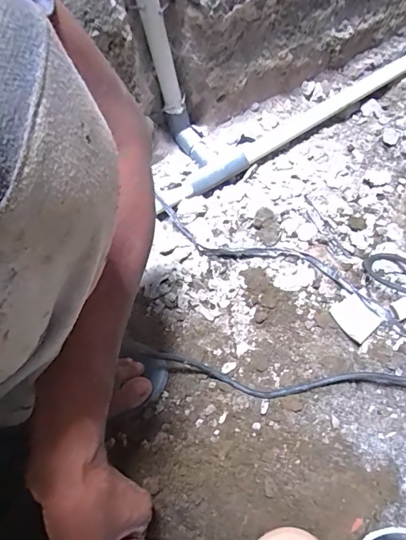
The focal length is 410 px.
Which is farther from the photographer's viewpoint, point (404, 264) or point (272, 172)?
point (272, 172)

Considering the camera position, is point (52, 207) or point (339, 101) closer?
point (52, 207)

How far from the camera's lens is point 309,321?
520 mm

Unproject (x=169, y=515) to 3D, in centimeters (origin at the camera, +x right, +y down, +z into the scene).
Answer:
(-3.4, 26.3, 42.5)

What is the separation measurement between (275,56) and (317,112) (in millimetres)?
121

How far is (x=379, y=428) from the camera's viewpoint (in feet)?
1.461

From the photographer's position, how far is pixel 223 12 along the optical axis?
0.558 m

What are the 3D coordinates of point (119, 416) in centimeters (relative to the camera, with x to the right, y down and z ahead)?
(-9.5, 17.5, 49.0)

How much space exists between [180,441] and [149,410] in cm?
5.4

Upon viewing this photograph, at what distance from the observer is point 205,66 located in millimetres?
620

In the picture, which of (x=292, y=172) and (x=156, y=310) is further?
(x=292, y=172)

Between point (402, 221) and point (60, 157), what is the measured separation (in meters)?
0.570

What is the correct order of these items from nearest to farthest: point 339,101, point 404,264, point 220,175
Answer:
point 404,264 < point 220,175 < point 339,101

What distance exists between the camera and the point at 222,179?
2.156 ft

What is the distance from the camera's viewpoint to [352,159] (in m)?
0.660

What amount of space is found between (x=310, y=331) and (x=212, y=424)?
0.558 ft

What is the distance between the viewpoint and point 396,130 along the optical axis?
2.271 feet

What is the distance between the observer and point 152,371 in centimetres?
51.7

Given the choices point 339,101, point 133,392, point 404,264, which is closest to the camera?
point 133,392

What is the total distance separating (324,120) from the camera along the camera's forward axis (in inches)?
28.33

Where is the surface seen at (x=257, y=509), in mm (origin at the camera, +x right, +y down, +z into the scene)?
(61, 270, 431)

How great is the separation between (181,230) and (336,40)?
428mm

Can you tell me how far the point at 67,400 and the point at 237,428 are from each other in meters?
0.229
